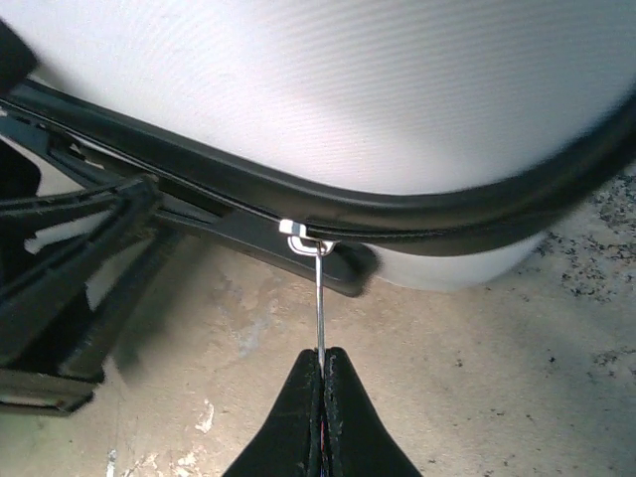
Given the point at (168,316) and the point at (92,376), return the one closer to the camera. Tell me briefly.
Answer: Should be the point at (92,376).
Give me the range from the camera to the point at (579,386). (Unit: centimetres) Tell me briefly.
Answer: Depth: 15.4 cm.
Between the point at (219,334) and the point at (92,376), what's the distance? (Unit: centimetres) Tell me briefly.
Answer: About 6.0 cm apart.
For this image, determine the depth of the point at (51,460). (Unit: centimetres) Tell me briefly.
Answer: The point at (51,460) sits about 20.7 cm away.
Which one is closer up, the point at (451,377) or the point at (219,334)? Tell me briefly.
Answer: The nearer one is the point at (451,377).
